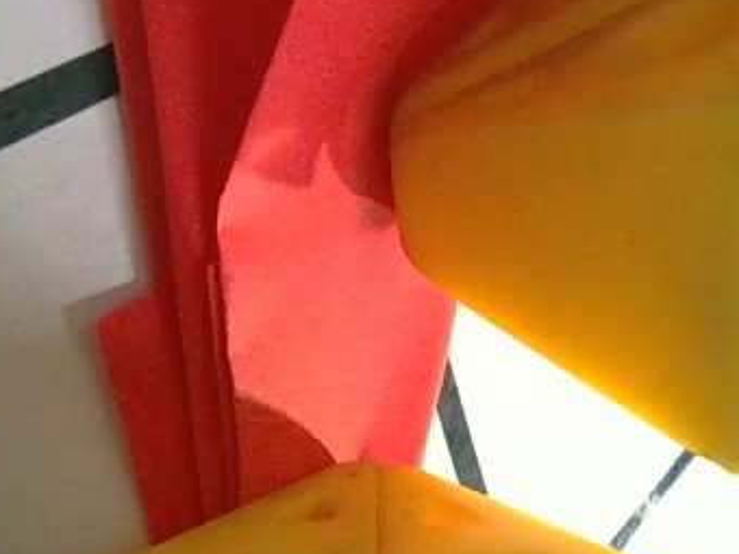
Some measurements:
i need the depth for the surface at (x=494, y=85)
The surface at (x=494, y=85) sits about 73 millimetres away.

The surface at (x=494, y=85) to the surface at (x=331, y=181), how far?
~18 millimetres

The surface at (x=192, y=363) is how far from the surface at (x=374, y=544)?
I get 22 millimetres.

